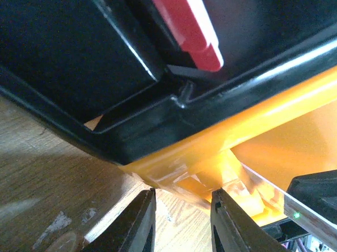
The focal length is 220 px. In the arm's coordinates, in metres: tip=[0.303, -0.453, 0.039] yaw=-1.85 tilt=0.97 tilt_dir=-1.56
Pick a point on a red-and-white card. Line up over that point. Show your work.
Red-and-white card: at (187, 25)
Where the gripper would land: (182, 203)
Gap right in the picture ≈ -0.041 m, ignoring height (the point only appears right of the landing spot because of the viewpoint)
Gap up in the picture ≈ 0.060 m
Picture right, in the arm's axes = (cos(yaw), sin(yaw)) = (cos(-1.85), sin(-1.85)) = (-0.276, -0.961)
Picture up, in the arm's axes = (-sin(yaw), cos(yaw)) = (0.961, -0.276)
Move = gap right * picture right + gap up * picture up = -0.041 * (-0.276, -0.961) + 0.060 * (0.961, -0.276) = (0.069, 0.023) m
Target = tip + move = (0.303, -0.453) + (0.069, 0.023) = (0.372, -0.430) m
Distance to move = sqrt(0.069^2 + 0.023^2) = 0.073 m
Already lined up (within 0.02 m)? 0.073 >= 0.02, so no
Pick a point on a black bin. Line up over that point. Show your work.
Black bin: at (85, 53)
Where the gripper would land: (182, 203)
Gap right in the picture ≈ -0.050 m
Gap up in the picture ≈ 0.057 m
Picture right, in the arm's axes = (cos(yaw), sin(yaw)) = (cos(-1.85), sin(-1.85)) = (-0.276, -0.961)
Picture up, in the arm's axes = (-sin(yaw), cos(yaw)) = (0.961, -0.276)
Move = gap right * picture right + gap up * picture up = -0.050 * (-0.276, -0.961) + 0.057 * (0.961, -0.276) = (0.069, 0.032) m
Target = tip + move = (0.303, -0.453) + (0.069, 0.032) = (0.372, -0.421) m
Distance to move = sqrt(0.069^2 + 0.032^2) = 0.076 m
Already lined up (within 0.02 m)? 0.076 >= 0.02, so no
